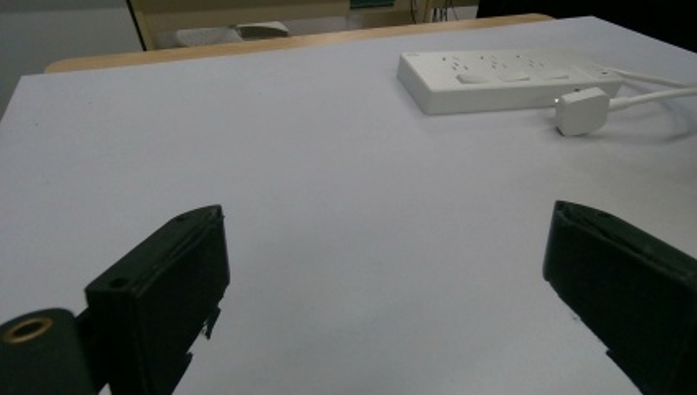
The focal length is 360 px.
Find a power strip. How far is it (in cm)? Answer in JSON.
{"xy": [462, 81], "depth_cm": 33.0}
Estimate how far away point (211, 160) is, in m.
0.27
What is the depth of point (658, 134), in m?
0.33
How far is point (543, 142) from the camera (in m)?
0.31
